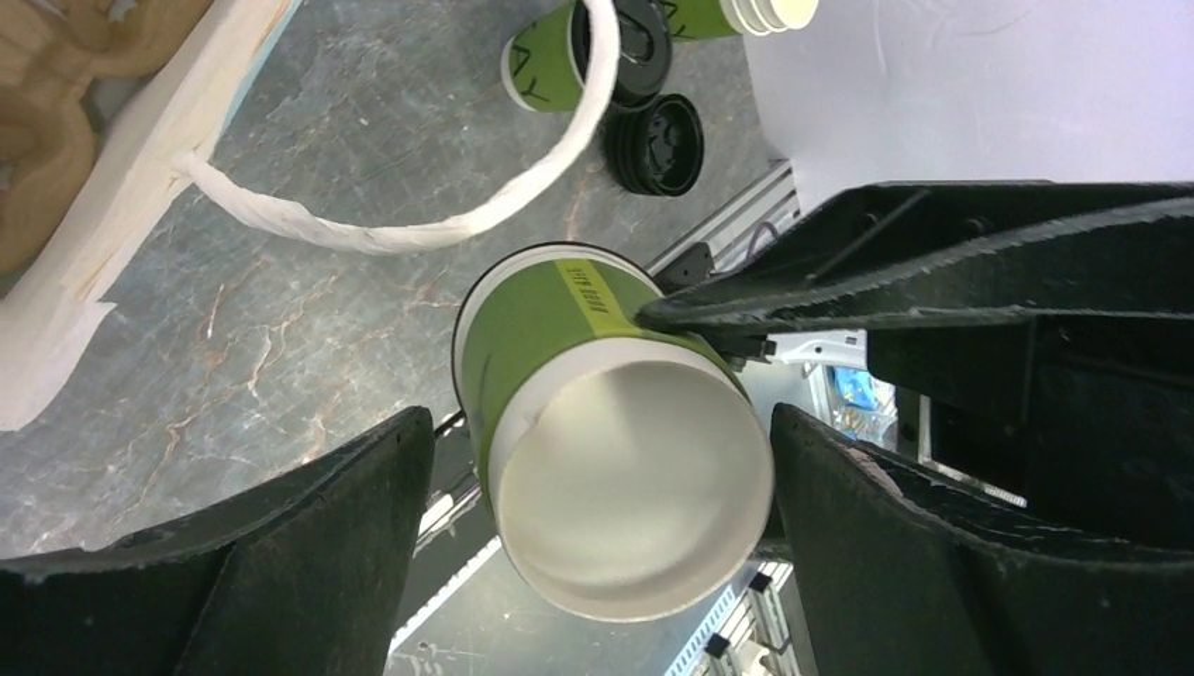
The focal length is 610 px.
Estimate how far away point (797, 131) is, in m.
0.766
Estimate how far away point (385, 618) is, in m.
0.116
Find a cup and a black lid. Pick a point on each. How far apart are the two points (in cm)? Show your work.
Cup: at (616, 428), depth ≈ 12.7 cm
Black lid: at (652, 137), depth ≈ 55.3 cm
Difference across the image ≈ 20.7 cm
Depth difference = 55.3 - 12.7 = 42.6 cm
Total distance = sqrt(difference across the image^2 + depth difference^2) = sqrt(20.7^2 + 42.6^2) = 47.4 cm
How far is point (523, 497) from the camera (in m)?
0.129
